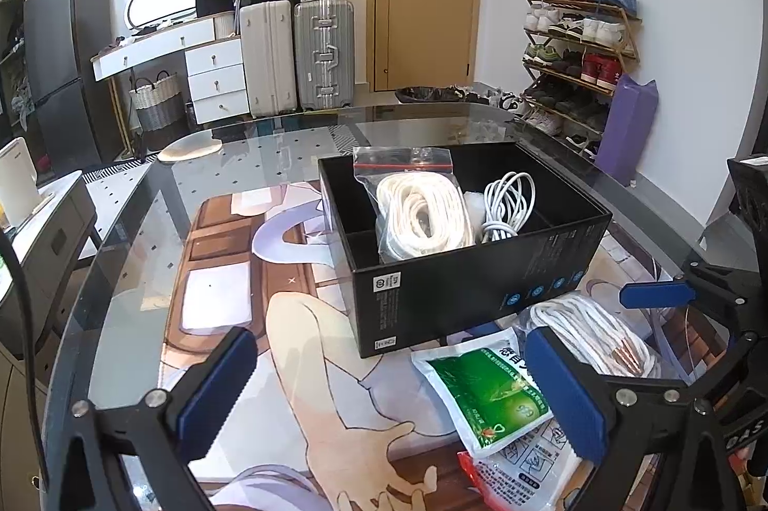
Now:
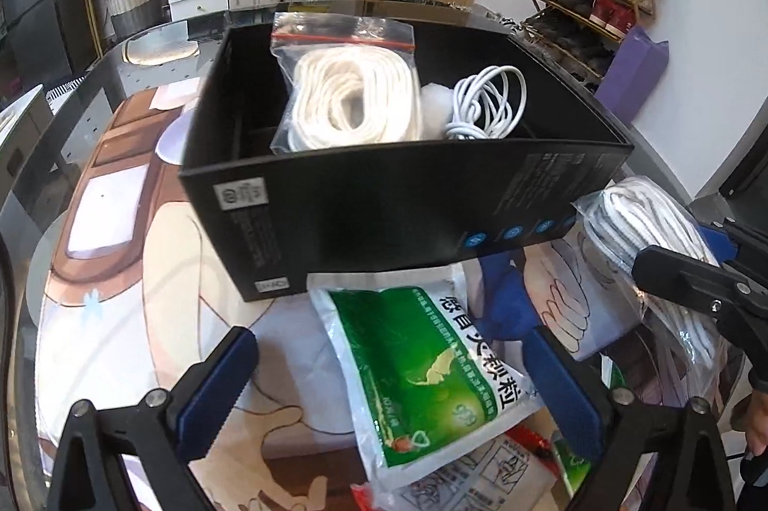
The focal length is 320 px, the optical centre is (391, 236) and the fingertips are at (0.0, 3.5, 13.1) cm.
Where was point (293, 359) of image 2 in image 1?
[402, 391]
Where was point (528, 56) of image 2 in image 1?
[532, 158]
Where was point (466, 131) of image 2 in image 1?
[498, 226]
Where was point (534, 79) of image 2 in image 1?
[539, 176]
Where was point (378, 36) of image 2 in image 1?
[427, 161]
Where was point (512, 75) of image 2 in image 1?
[523, 178]
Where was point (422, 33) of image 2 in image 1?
[455, 151]
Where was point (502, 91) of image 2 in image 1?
[517, 188]
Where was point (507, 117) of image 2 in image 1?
[523, 207]
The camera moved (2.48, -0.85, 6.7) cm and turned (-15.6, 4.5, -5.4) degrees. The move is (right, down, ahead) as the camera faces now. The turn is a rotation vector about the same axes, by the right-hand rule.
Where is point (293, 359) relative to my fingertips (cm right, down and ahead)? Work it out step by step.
Match in image 1: (402, 391)
Lens distortion: too large to triangulate
Estimated depth ≈ 11.3 cm
Right of the camera ≈ -3.8 cm
Down from the camera ≈ 4.8 cm
From the fingertips = (right, down, depth) - fingertips = (-3.8, 4.8, 11.3) - (0.0, 3.5, 13.1) = (-3.8, 1.3, -1.8) cm
Would closing now pinch that exact spot? maybe
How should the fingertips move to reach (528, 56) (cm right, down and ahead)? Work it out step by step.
Match in image 1: (532, 158)
Lens distortion: too large to triangulate
Estimated depth ≈ 15.9 cm
Right of the camera ≈ 8.3 cm
Down from the camera ≈ -11.0 cm
From the fingertips = (right, down, depth) - fingertips = (8.3, -11.0, 15.9) - (0.0, 3.5, 13.1) = (8.3, -14.5, 2.8) cm
Would closing now pinch that exact spot? no
